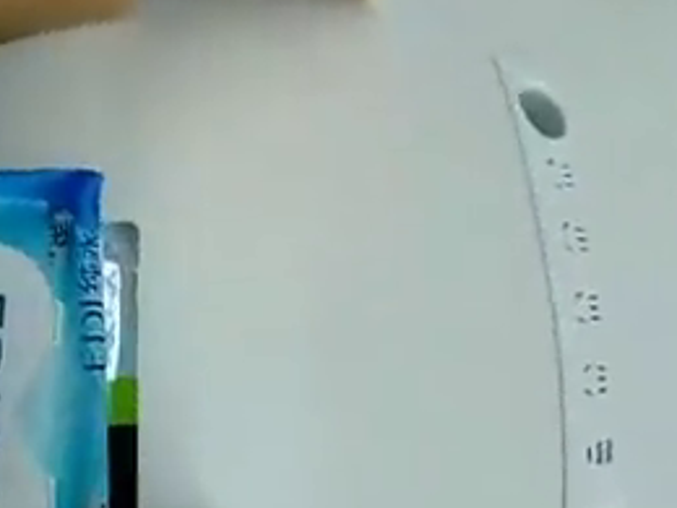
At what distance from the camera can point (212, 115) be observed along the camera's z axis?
0.25 m

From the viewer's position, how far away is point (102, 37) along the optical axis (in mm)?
237

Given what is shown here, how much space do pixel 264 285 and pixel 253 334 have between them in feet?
0.07

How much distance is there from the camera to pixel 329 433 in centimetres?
22.3

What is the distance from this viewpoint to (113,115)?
0.23m

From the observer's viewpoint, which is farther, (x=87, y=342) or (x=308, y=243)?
(x=308, y=243)

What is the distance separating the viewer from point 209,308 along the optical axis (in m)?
0.22

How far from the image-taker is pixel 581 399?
29.3cm

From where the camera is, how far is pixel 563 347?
29.6 cm

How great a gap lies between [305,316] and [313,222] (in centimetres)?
4.4

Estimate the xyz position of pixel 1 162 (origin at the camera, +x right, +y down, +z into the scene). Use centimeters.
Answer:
(-13.8, -4.4, 20.0)

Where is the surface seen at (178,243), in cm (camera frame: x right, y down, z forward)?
(-6.5, -0.5, 22.1)

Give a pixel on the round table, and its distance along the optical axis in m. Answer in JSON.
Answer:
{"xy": [371, 201], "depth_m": 0.266}

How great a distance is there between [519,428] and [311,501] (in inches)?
4.75

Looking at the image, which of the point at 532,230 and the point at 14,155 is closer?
the point at 14,155

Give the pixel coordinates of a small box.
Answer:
[113, 326]

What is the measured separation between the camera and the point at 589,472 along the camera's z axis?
0.928 feet

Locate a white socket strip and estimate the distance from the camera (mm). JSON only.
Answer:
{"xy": [574, 300], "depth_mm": 310}

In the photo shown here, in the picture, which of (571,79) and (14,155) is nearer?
(14,155)

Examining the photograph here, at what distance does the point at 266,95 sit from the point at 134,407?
16.0cm
